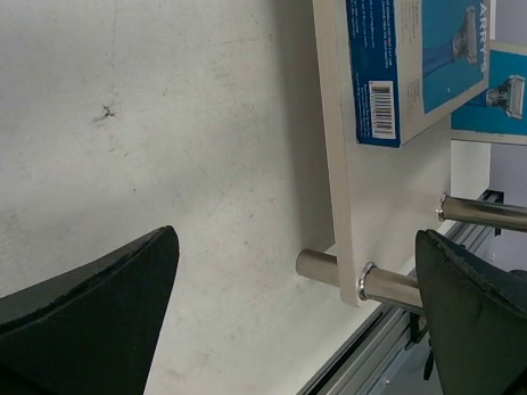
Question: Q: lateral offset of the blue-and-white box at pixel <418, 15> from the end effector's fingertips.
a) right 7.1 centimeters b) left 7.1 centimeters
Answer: a

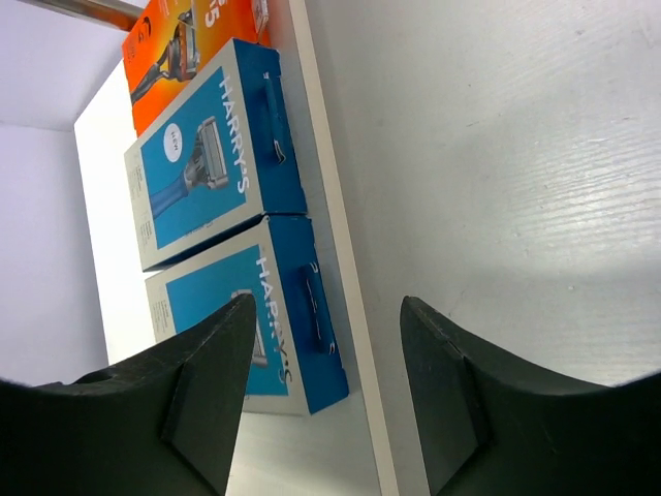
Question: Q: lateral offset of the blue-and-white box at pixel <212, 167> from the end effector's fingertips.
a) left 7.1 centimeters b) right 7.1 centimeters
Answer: a

